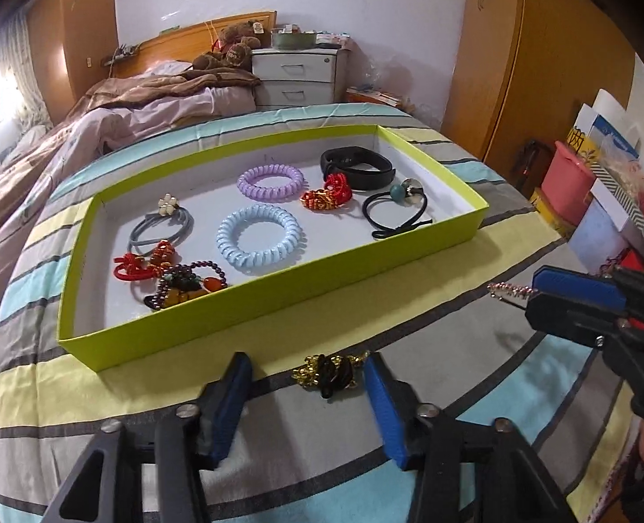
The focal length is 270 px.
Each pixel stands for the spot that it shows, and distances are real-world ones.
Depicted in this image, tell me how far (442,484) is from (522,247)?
225mm

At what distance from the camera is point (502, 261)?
17.9cm

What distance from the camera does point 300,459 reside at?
0.09 m

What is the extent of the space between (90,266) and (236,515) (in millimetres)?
174

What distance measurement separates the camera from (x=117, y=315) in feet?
0.41

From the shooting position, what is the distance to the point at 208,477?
3.11 inches

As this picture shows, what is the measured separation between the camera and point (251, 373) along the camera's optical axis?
112mm

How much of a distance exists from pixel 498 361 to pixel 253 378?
13.5 centimetres

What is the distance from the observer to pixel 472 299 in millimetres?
152

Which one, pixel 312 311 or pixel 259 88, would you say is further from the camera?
pixel 259 88

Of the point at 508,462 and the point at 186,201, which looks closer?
the point at 508,462

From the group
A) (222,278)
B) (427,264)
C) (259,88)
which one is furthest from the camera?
(259,88)

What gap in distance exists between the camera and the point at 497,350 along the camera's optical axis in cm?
12.8

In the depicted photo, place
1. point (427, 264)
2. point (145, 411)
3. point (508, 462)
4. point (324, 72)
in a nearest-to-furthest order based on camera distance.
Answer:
point (508, 462) → point (145, 411) → point (427, 264) → point (324, 72)

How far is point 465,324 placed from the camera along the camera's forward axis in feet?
0.46

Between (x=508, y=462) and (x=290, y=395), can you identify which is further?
(x=290, y=395)

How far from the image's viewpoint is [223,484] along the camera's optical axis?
7.8 centimetres

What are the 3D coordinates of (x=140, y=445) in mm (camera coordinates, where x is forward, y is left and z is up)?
(54, 56, -55)

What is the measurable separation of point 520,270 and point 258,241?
20.2 centimetres

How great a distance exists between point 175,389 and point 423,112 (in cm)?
177.1

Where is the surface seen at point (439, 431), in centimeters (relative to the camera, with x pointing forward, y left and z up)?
(6.2, -3.6, -4.9)

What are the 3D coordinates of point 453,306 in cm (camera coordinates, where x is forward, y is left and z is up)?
(14.8, -8.0, -2.5)

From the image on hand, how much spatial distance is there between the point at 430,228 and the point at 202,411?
14.2 centimetres
